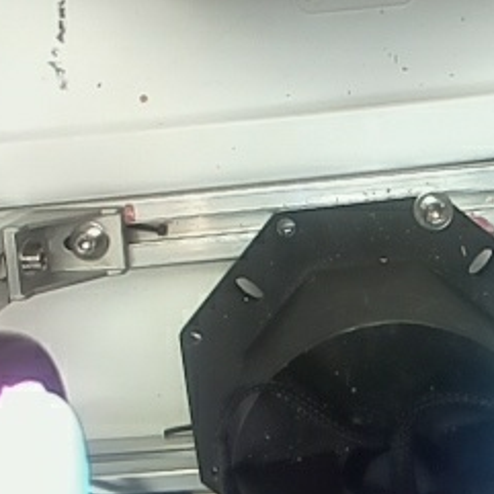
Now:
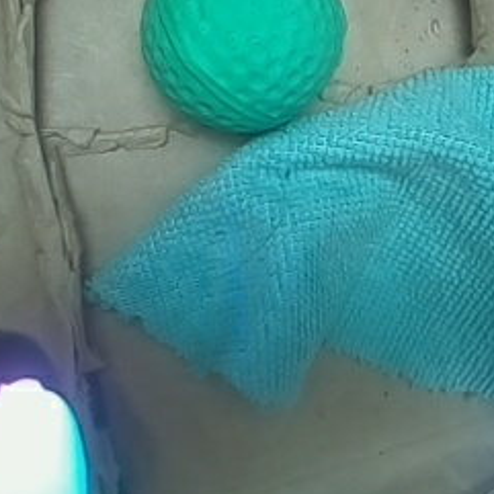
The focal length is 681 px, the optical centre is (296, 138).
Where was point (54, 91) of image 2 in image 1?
out of view
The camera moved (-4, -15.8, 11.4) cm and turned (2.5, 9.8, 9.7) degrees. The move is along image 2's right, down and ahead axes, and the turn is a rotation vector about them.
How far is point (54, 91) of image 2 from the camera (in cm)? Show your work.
Match in image 1: out of view, so can't triangulate
Estimated depth: about 15.4 cm
